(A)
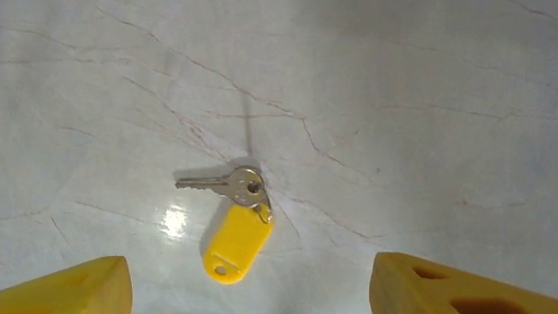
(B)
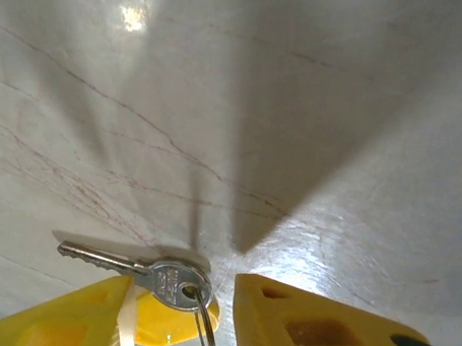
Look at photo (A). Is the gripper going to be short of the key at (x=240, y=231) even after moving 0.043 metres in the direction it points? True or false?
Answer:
True
